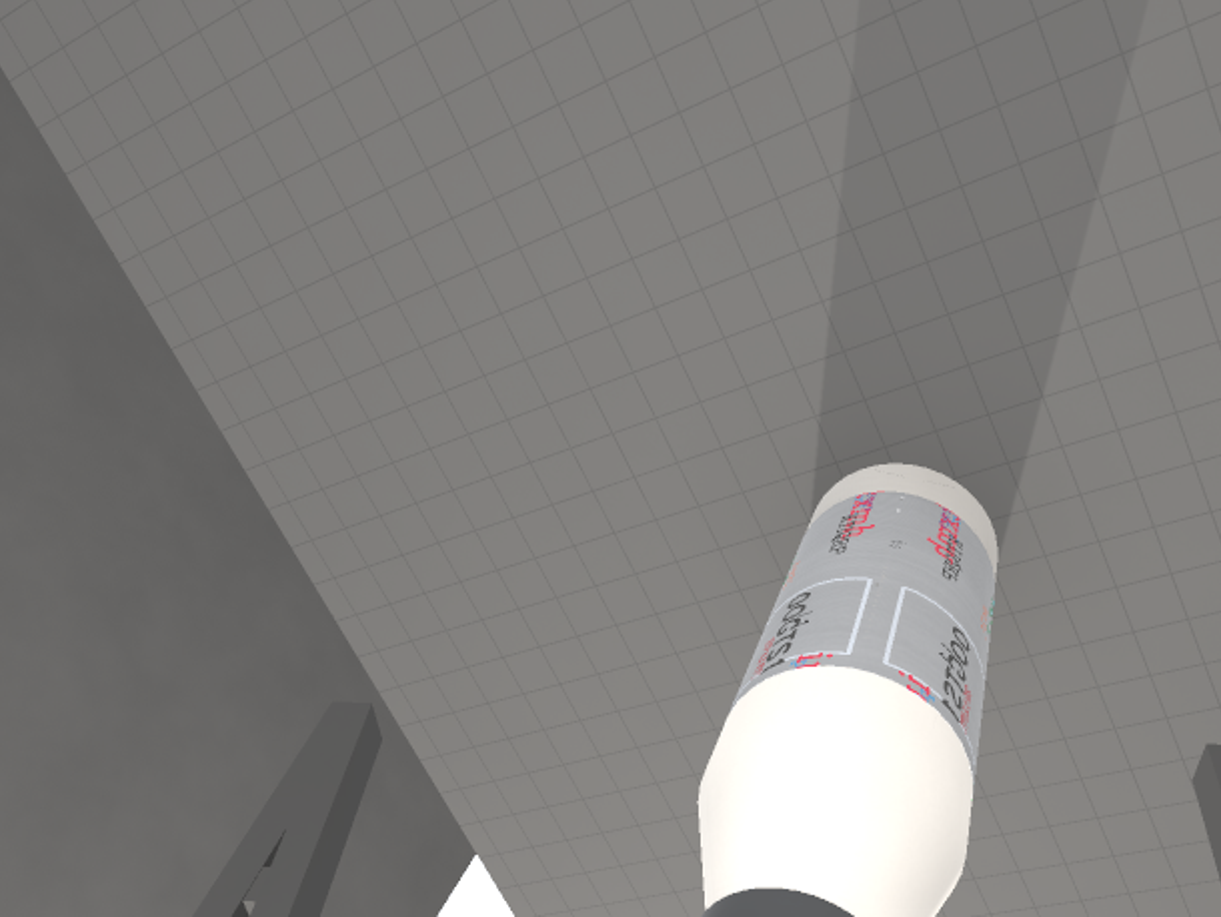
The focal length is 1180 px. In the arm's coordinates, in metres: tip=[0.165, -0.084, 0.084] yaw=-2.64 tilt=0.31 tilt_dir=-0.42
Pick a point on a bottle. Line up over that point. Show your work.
Bottle: pixel (859, 711)
Where the gripper would land: (931, 306)
Gap right in the picture ≈ 0.002 m
Gap up in the picture ≈ -0.039 m
Picture right, in the arm's axes = (cos(yaw), sin(yaw)) = (cos(-2.64), sin(-2.64)) = (-0.877, -0.481)
Picture up, in the arm's axes = (-sin(yaw), cos(yaw)) = (0.481, -0.877)
Move = gap right × picture right + gap up × picture up = 0.002 × (-0.877, -0.481) + (-0.039) × (0.481, -0.877) = (-0.021, 0.033) m
Goal = tip + move = (0.165, -0.084) + (-0.021, 0.033) = (0.144, -0.051) m
Distance to move = √((-0.021)² + 0.033²) = 0.039 m
Already lined up (within 0.02 m)? 0.039 ≥ 0.02, so no
